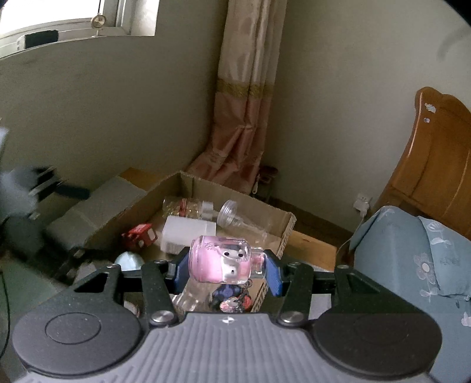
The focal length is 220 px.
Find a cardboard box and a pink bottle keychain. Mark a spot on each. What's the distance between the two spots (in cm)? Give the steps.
Cardboard box: at (133, 204), depth ≈ 34.3 cm
Pink bottle keychain: at (218, 259), depth ≈ 11.7 cm
Difference across the image ≈ 15.6 cm
Depth difference = 34.3 - 11.7 = 22.6 cm
Straight-line distance = sqrt(difference across the image^2 + depth difference^2) = sqrt(15.6^2 + 22.6^2) = 27.5 cm
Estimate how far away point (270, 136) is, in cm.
112.9
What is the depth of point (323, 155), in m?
1.05
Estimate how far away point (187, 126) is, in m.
0.82
